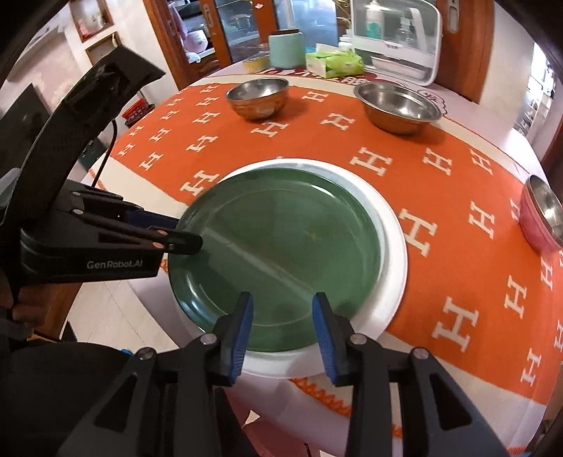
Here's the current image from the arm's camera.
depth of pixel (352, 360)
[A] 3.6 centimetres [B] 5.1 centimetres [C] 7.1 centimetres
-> C
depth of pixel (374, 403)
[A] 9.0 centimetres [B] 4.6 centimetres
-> B
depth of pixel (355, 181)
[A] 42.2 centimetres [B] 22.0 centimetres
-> B
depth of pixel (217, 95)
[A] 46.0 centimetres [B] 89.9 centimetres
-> A
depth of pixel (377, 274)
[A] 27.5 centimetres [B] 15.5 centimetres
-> B
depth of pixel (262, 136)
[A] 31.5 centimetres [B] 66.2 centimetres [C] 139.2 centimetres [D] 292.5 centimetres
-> A
